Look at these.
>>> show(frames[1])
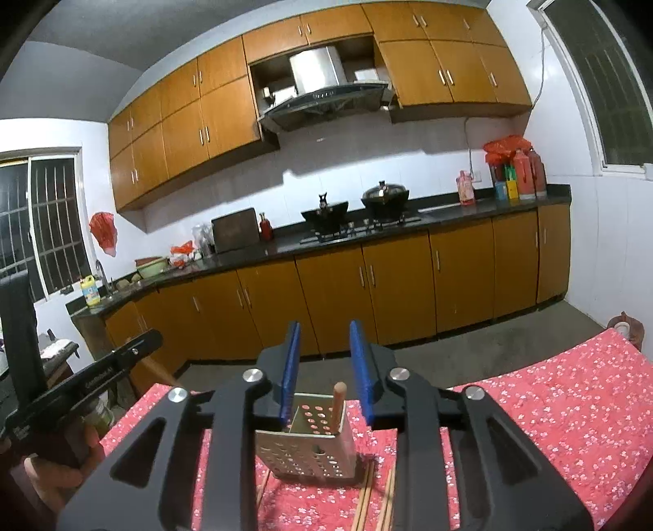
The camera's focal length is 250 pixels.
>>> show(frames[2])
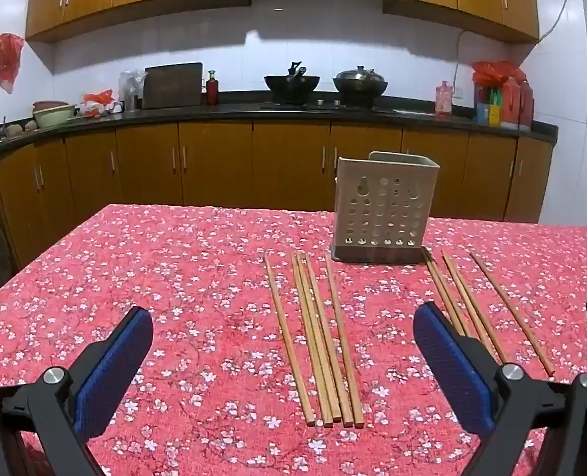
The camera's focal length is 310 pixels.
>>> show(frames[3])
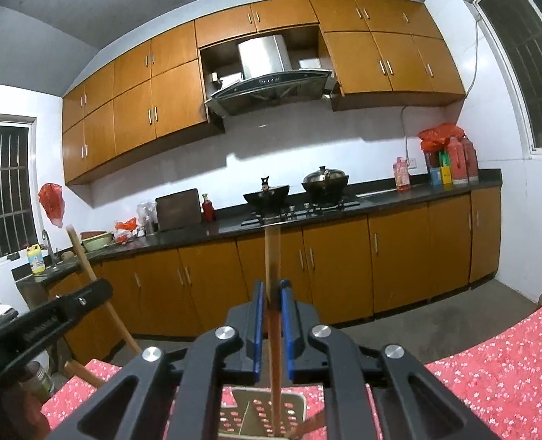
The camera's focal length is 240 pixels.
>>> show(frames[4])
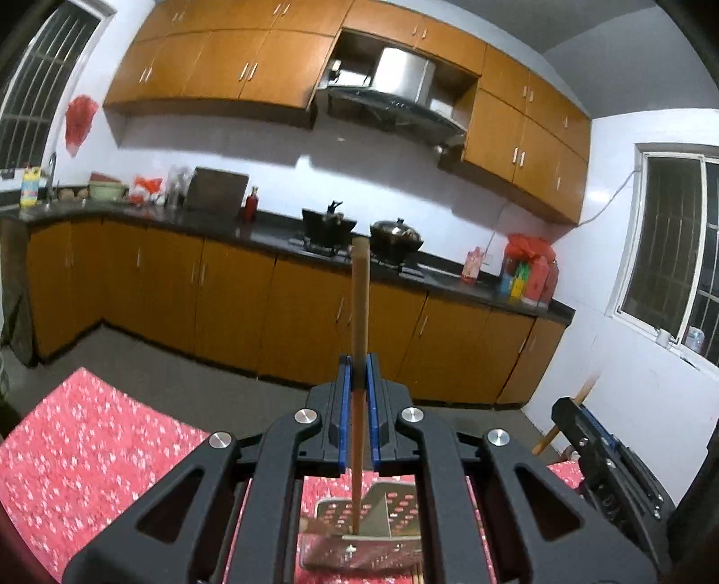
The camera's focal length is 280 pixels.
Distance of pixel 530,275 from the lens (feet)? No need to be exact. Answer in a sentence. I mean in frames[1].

The camera's distance to pixel 530,275 comes out to 4 ft.

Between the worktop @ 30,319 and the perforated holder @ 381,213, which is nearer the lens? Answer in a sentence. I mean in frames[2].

Measured from the camera, the closer of the perforated holder @ 381,213 and the worktop @ 30,319 is the worktop.

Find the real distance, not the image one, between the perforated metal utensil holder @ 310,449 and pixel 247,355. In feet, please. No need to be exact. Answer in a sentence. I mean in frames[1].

Pixel 247,355 lies at a distance from the perforated metal utensil holder @ 310,449 of about 5 ft.

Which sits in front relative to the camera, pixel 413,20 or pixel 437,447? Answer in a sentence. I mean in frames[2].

When pixel 413,20 and pixel 437,447 are compared by distance to the camera, the closer is pixel 437,447.

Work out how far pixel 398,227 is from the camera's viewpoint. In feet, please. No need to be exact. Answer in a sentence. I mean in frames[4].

The distance from the camera to pixel 398,227 is 5 ft.

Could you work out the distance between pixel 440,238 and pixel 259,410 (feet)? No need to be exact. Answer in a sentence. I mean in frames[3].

The distance separating pixel 440,238 and pixel 259,410 is roughly 5 ft.

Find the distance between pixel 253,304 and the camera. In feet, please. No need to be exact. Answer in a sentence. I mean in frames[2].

The camera depth at pixel 253,304 is 1 ft.

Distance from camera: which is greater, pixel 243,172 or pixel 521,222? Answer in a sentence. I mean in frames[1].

Depth comparison of pixel 243,172 and pixel 521,222: the farther is pixel 243,172.

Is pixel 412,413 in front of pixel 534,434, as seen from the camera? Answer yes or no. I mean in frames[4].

yes

